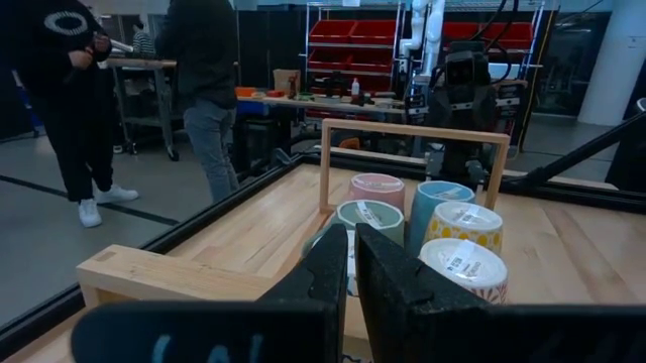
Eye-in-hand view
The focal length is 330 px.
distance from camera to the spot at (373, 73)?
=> Approx. 11.5 feet
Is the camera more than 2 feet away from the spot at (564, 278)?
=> No
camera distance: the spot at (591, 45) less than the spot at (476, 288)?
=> No
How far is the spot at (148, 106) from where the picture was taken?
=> Approx. 12.5 feet
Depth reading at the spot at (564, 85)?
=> Approx. 13.5 feet
